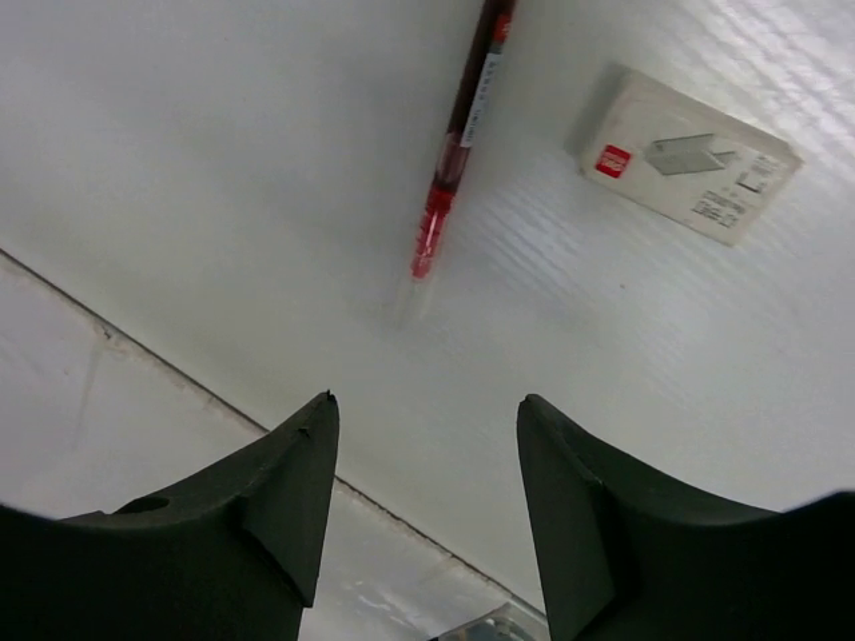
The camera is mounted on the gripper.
The lateral correction needed for the whitish eraser is to the right.
Along the tool axis, the red pen sits beyond the tool tip by 8.1cm.
Relative to the jaws, the side-to-side position of the red pen is 0.9cm to the right.
The along-axis distance from the fingertips to the whitish eraser works out to 5.3cm.
